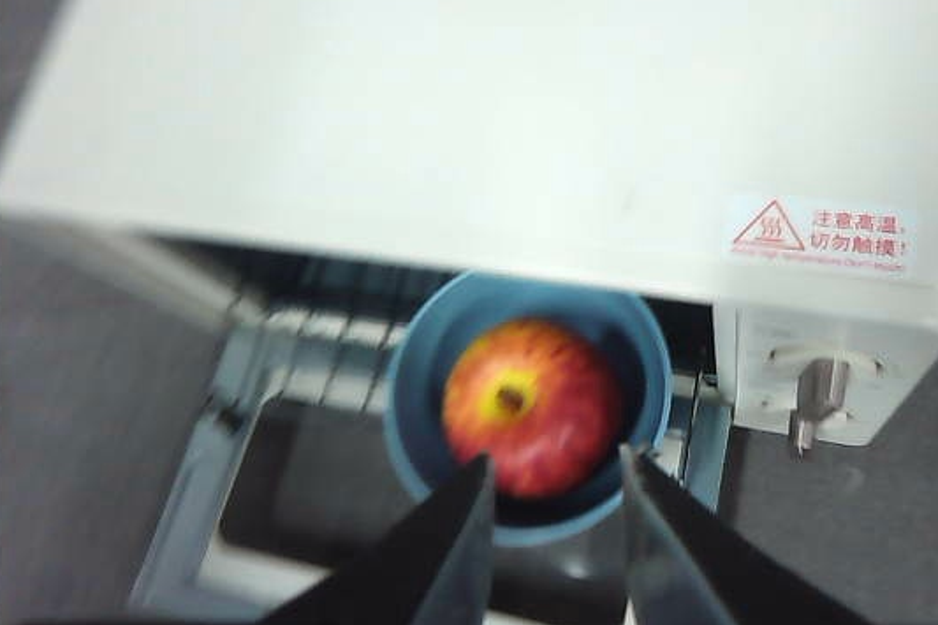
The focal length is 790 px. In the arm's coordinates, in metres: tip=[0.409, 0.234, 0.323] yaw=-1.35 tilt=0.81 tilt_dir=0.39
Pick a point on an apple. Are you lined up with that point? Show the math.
Apple: pixel (530, 407)
Going straight down, the gripper lands at: (621, 556)
Offset right in the image ~ -0.039 m
Offset up in the image ~ 0.063 m
Image right, in the arm's axes = (cos(yaw), sin(yaw)) = (cos(-1.35), sin(-1.35)) = (0.219, -0.976)
Image up, in the arm's axes = (-sin(yaw), cos(yaw)) = (0.976, 0.219)
Move = offset right * image right + offset up * image up = -0.039 * (0.219, -0.976) + 0.063 * (0.976, 0.219) = (0.053, 0.052) m
New position = tip + move = (0.409, 0.234) + (0.053, 0.052) = (0.462, 0.286) m
Distance to move = sqrt(0.053**2 + 0.052**2) = 0.074 m
Lined up (within 0.02 m)? 0.074 >= 0.02, so no
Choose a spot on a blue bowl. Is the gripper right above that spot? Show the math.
Blue bowl: pixel (419, 402)
Going straight down, the gripper lands at: (621, 556)
Offset right in the image ~ -0.093 m
Offset up in the image ~ 0.075 m
Image right, in the arm's axes = (cos(yaw), sin(yaw)) = (cos(-1.35), sin(-1.35)) = (0.219, -0.976)
Image up, in the arm's axes = (-sin(yaw), cos(yaw)) = (0.976, 0.219)
Move = offset right * image right + offset up * image up = -0.093 * (0.219, -0.976) + 0.075 * (0.976, 0.219) = (0.053, 0.107) m
New position = tip + move = (0.409, 0.234) + (0.053, 0.107) = (0.462, 0.341) m
Distance to move = sqrt(0.053**2 + 0.107**2) = 0.119 m
Lined up (within 0.02 m)? 0.119 >= 0.02, so no
